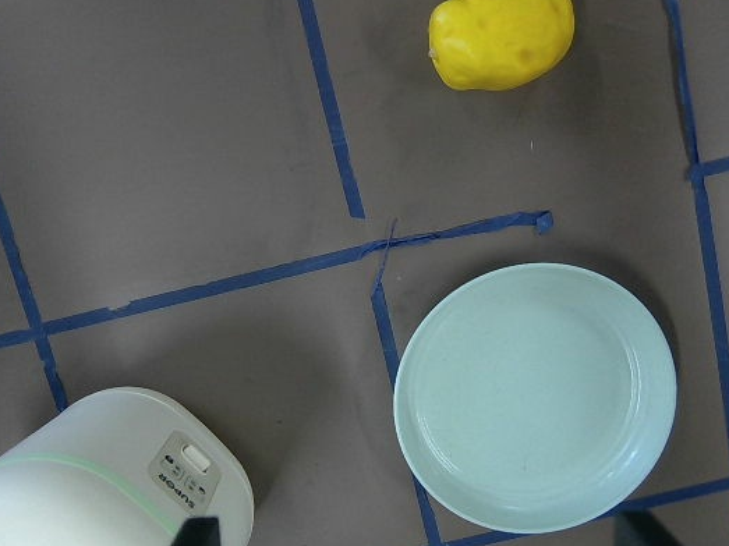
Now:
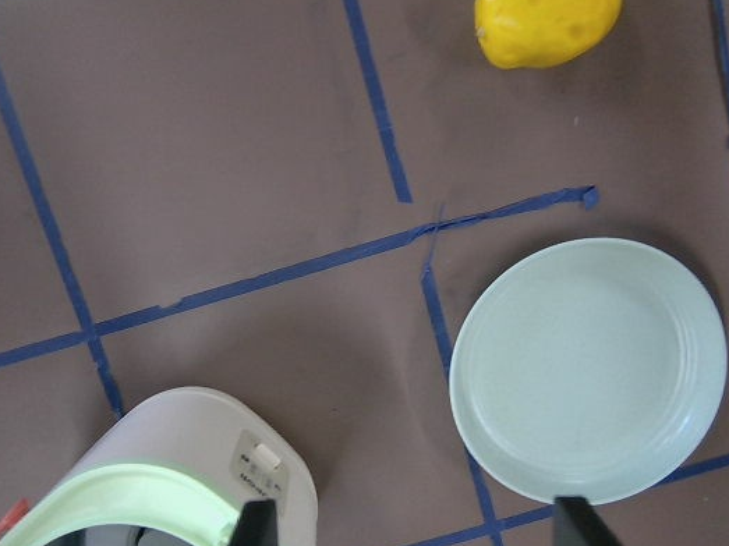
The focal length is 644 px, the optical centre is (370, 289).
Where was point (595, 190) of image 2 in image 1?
[549, 215]
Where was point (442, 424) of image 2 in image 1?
[387, 442]
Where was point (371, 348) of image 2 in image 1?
[318, 362]
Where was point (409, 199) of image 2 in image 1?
[361, 215]
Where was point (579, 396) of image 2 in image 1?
[526, 422]
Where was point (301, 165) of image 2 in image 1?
[255, 175]
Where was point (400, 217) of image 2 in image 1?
[352, 233]
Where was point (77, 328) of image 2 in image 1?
[25, 326]
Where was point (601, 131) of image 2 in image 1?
[557, 156]
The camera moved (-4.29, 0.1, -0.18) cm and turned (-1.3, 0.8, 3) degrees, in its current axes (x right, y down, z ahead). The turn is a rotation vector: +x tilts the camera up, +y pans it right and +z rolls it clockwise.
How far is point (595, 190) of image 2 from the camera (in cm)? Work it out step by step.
Same point in image 1: (549, 215)
Lens distortion: small
Corrected for the turn = (549, 215) rotated by (1.3, -0.8, -3) degrees = (535, 191)
Parallax in x = 535 - 595 = -60 px
Pixels from centre = 535 - 370 = 165 px
Depth = (focal length · move right - pixels from centre · move ahead) / parallax = (644 · (-4.29) - 165 · (-0.18)) / (-60) = (-2762.76 - (-29.7)) / (-60) = -2733.06 / (-60) = 45.6 cm
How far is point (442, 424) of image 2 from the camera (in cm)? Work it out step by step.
Same point in image 1: (387, 442)
Lens distortion: small
Corrected for the turn = (387, 442) rotated by (1.3, -0.8, -3) degrees = (386, 426)
Parallax in x = 386 - 442 = -56 px
Pixels from centre = 386 - 370 = 16 px
Depth = (focal length · move right - pixels from centre · move ahead) / parallax = (644 · (-4.29) - 16 · (-0.18)) / (-56) = (-2762.76 - (-2.88)) / (-56) = -2759.88 / (-56) = 49.3 cm
